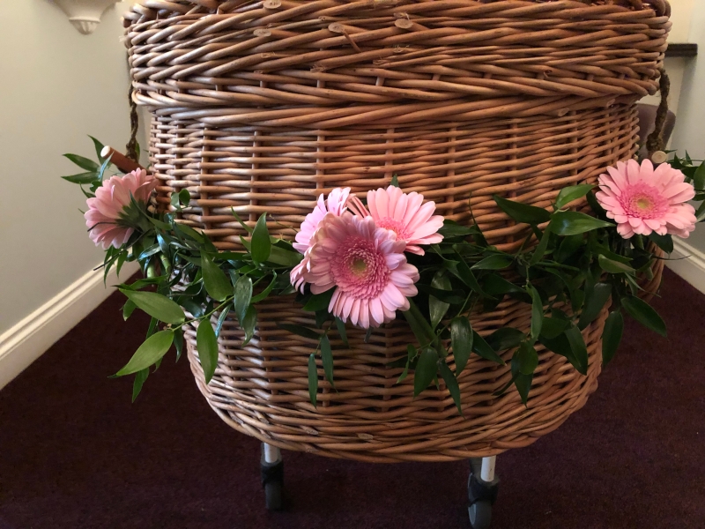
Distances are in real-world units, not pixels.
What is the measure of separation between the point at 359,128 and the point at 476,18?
0.11m

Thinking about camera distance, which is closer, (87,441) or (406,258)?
(406,258)

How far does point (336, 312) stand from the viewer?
0.35 meters

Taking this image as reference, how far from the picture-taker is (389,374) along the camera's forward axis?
44 cm

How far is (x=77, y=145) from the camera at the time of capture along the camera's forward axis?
1.32 metres

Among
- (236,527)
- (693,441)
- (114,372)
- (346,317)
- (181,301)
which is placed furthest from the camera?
(114,372)

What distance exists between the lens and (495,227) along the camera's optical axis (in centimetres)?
41

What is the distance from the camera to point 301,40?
1.18 feet

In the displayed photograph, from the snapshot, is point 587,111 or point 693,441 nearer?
point 587,111

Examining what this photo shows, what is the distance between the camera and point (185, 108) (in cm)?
42

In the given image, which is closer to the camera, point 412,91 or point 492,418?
point 412,91

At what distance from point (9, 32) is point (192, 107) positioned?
3.11 ft

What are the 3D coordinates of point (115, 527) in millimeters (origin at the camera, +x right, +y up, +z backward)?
(-352, -389, -756)

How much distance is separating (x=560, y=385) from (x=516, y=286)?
0.19 meters

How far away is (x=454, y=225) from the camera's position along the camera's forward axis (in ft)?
1.24

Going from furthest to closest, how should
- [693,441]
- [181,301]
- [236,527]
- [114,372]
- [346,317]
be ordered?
[114,372], [693,441], [236,527], [181,301], [346,317]

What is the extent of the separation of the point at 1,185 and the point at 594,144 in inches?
44.9

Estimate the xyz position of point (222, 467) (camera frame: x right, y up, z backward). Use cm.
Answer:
(-22, -35, -87)

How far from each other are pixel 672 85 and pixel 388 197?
1.62 m

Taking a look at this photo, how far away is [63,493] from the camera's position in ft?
2.67

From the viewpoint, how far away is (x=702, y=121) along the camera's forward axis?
1412mm

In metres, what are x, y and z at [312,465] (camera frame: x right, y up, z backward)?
(-0.07, -0.34, -0.87)

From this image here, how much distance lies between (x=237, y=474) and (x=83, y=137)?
38.9 inches
